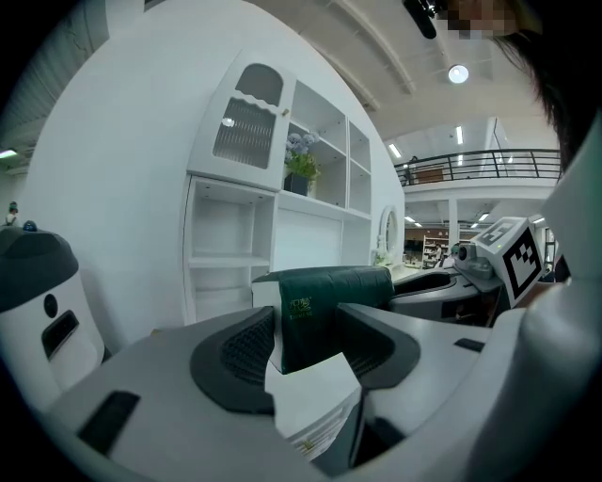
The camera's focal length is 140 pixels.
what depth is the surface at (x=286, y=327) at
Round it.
About 9 cm.
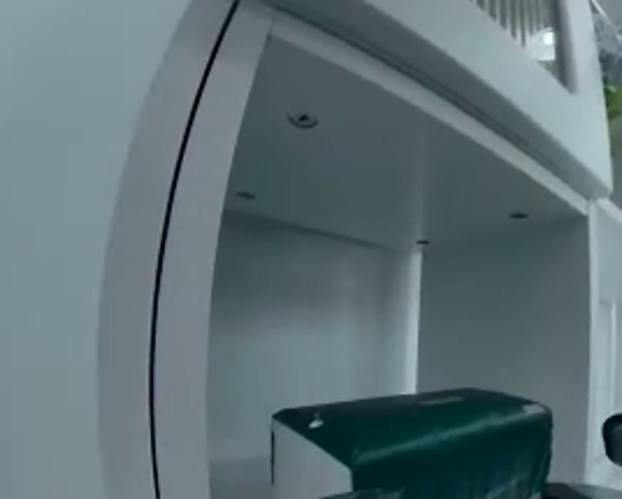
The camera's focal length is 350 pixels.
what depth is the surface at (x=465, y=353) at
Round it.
About 32 cm.
